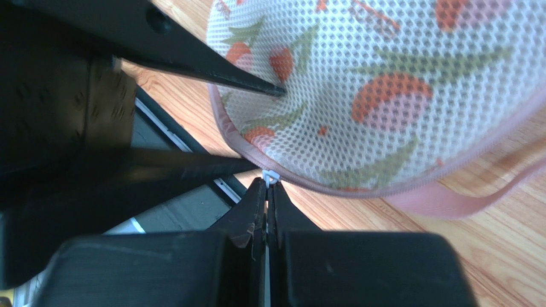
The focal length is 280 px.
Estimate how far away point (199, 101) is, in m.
0.252
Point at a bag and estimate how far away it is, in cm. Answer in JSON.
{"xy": [410, 76], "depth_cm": 10.5}
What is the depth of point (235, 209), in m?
0.100
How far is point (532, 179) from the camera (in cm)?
13.3
